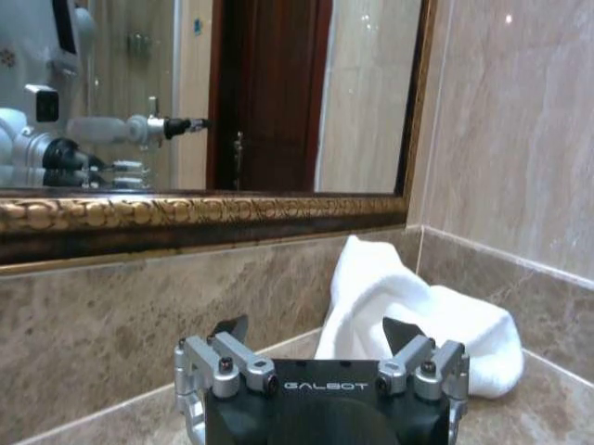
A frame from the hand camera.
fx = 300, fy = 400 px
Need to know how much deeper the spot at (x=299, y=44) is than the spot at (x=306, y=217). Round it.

About 68 cm.

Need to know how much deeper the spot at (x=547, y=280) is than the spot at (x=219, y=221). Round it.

About 18 cm.

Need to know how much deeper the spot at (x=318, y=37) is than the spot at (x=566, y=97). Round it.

About 44 cm.

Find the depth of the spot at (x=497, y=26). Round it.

About 60 cm.

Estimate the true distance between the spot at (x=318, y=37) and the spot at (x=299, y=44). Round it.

About 17 cm.

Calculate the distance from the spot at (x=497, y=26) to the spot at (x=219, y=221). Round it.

About 62 cm.

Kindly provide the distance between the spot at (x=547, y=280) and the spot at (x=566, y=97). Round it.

About 24 cm.

